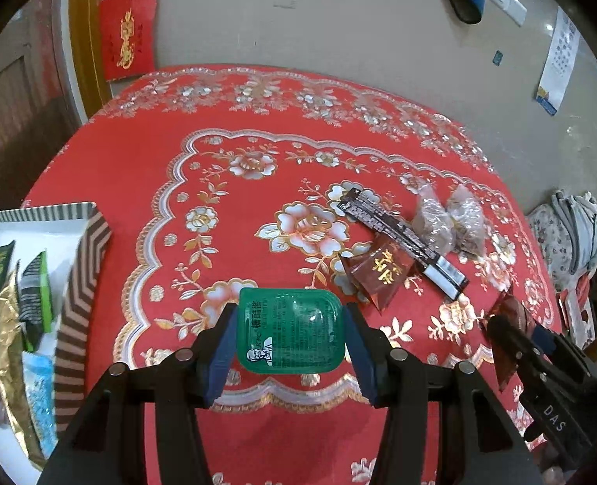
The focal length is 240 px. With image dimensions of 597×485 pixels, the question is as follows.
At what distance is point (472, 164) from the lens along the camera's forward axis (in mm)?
374

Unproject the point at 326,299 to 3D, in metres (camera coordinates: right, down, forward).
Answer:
(0.014, 0.028, 0.117)

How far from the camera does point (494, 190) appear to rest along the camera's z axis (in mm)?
344

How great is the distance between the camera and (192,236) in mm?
175

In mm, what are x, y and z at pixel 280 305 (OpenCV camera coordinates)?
(-8, 30, 111)

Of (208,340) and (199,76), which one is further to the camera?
(199,76)

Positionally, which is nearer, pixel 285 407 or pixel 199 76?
pixel 285 407

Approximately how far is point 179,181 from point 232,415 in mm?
199

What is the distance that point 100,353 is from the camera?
11.0cm

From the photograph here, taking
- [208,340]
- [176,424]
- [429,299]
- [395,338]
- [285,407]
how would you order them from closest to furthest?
[176,424] → [208,340] → [285,407] → [395,338] → [429,299]

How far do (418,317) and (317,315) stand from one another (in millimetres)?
115

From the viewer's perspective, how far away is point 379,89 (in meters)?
0.484

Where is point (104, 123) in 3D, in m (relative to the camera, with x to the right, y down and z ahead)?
(-0.294, -0.185, 0.244)

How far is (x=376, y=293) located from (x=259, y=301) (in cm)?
8.3

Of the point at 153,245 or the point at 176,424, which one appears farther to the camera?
the point at 153,245

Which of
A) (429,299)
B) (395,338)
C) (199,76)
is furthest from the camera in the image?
(199,76)

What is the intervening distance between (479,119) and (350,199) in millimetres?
674

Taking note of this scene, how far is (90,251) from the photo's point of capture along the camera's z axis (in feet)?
0.408

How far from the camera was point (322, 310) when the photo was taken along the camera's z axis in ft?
0.372

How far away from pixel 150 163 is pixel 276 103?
211 mm

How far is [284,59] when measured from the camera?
0.429m

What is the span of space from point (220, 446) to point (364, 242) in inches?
7.58

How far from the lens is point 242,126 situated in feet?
0.885
